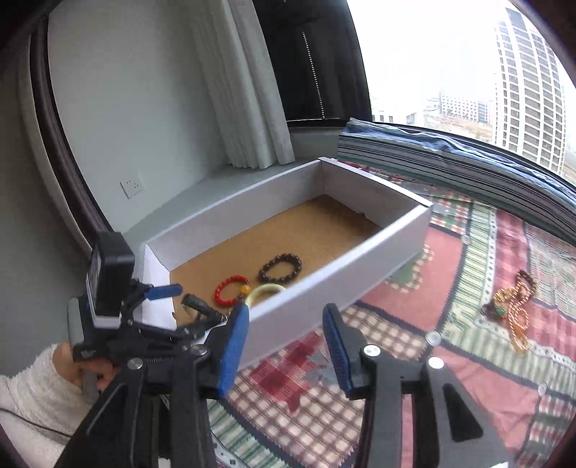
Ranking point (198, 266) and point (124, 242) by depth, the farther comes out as point (198, 266).
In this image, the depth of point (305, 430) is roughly 194 mm.
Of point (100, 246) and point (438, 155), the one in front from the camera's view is point (100, 246).
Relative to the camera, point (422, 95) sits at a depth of 488 mm.
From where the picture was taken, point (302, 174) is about 515 mm away.
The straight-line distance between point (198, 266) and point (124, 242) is 309 mm.
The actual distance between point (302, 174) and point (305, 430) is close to 507 mm.
